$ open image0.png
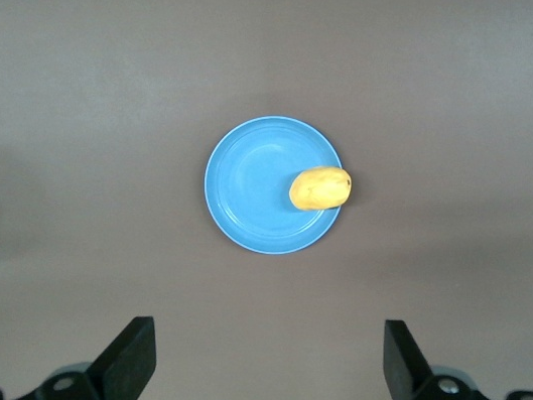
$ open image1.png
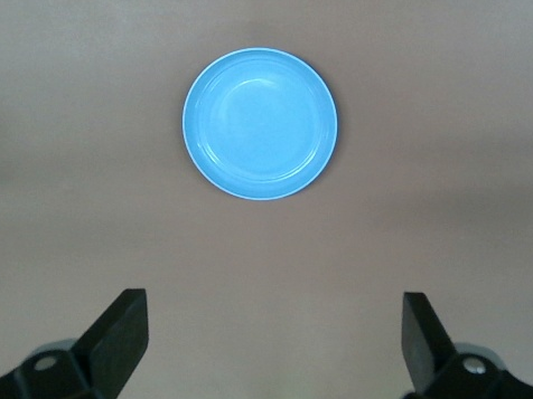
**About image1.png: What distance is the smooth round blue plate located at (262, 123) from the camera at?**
579 mm

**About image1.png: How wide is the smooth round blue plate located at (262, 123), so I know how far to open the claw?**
202 mm

